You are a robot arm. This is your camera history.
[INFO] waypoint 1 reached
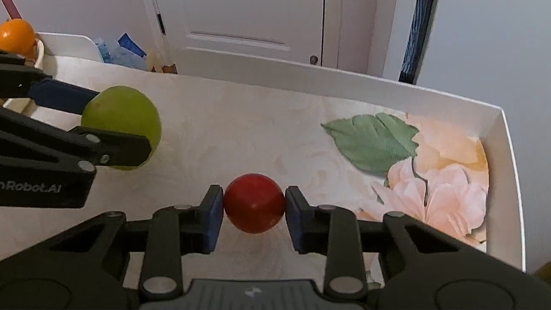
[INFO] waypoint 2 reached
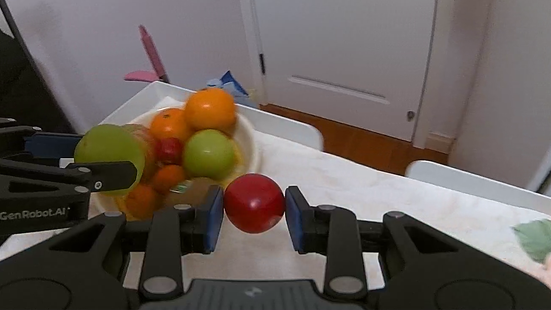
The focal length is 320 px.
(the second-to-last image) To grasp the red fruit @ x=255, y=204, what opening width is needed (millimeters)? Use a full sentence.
The red fruit @ x=255, y=204 is approximately 27 mm in width.

